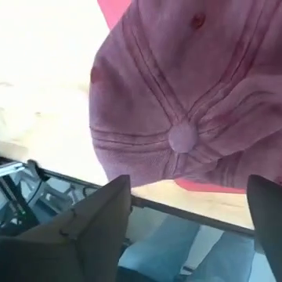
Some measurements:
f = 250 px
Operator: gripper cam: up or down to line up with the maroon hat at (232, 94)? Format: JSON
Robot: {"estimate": "up"}
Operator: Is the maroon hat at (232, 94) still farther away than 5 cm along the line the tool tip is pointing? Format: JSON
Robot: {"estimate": false}
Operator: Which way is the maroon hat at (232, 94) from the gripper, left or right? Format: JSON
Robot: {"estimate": "right"}
